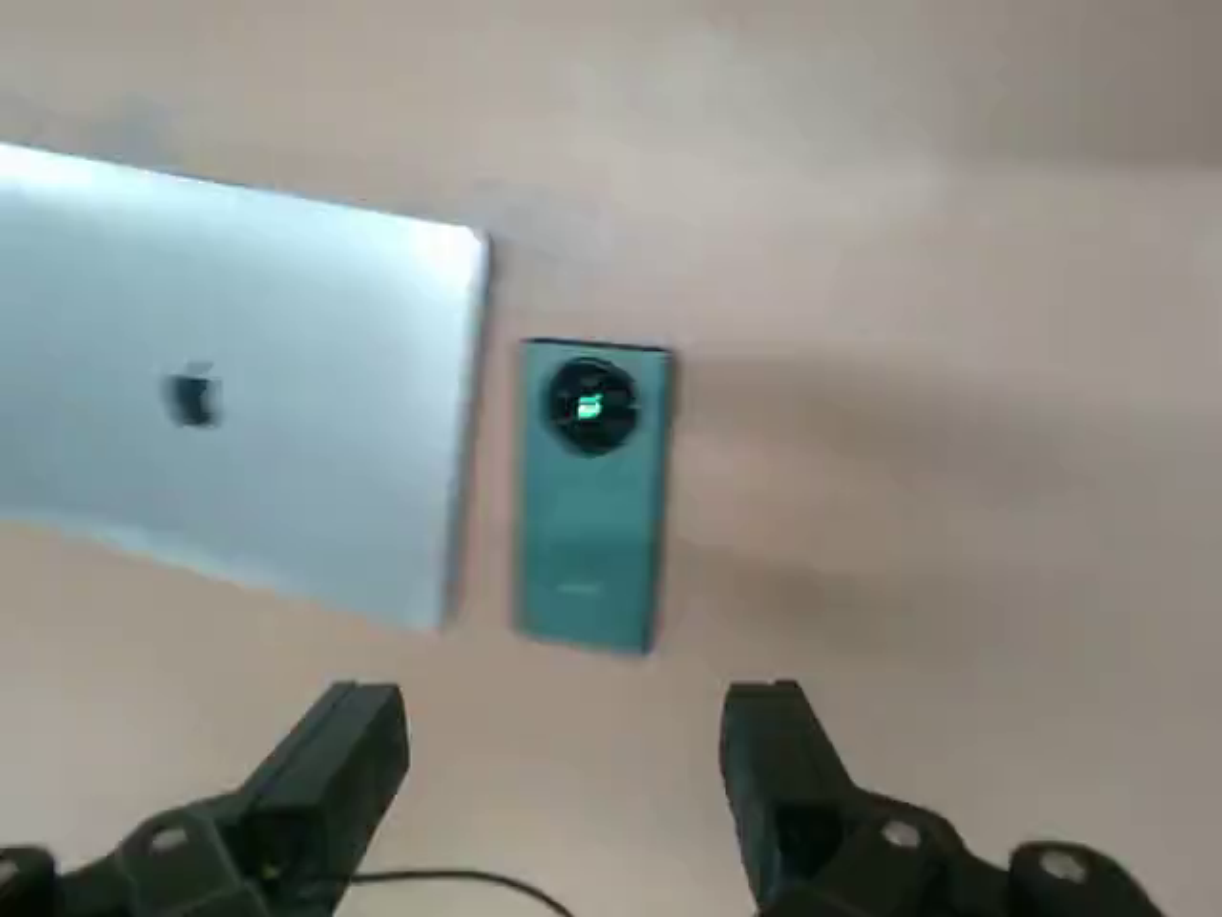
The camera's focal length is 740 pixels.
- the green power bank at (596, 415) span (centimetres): 15.2
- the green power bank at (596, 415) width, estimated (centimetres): 7.1
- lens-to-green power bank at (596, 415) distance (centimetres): 34.5
